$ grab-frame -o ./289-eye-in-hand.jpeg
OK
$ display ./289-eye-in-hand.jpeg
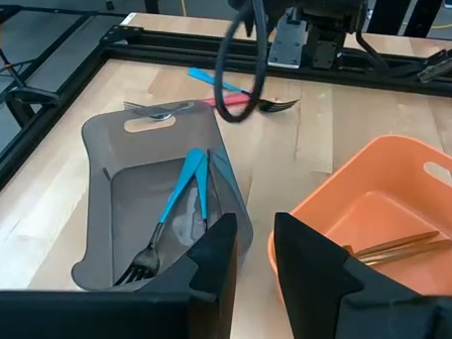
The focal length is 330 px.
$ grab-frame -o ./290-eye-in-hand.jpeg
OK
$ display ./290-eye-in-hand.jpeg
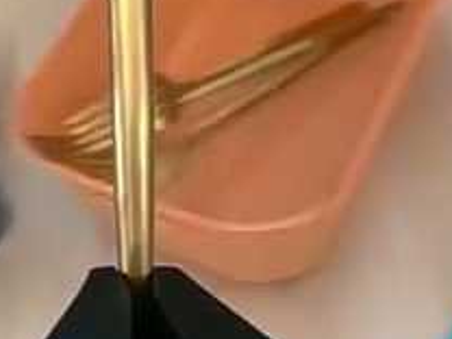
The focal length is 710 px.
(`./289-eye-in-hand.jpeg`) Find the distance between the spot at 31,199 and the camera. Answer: 14.7 inches
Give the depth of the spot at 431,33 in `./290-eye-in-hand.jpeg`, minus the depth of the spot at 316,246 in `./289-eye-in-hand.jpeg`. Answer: 12.1 inches
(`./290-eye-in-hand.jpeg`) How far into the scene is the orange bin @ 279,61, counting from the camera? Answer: 14.2 inches
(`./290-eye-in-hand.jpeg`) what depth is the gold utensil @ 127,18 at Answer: 3.8 inches
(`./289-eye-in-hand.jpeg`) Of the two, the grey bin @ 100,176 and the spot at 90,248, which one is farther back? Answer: the grey bin @ 100,176
